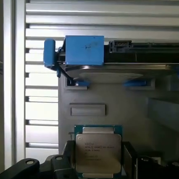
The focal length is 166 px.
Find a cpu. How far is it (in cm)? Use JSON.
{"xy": [98, 149], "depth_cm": 13.7}
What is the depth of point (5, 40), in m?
0.270
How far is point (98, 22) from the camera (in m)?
0.265
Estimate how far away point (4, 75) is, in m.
0.274
